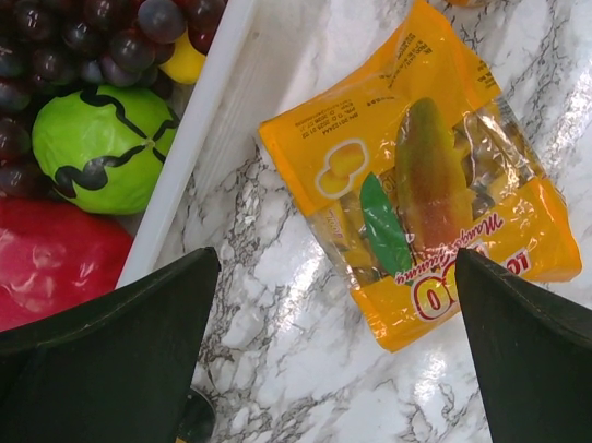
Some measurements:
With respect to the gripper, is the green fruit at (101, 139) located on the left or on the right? left
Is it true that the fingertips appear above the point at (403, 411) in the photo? yes
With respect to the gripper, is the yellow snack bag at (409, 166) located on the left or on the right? right
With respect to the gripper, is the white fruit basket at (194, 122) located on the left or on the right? left
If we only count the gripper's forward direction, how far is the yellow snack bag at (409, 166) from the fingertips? 7.9 cm
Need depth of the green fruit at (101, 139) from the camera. 22.4 cm
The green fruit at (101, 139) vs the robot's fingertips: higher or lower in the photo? higher
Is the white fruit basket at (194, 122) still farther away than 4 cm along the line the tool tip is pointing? yes
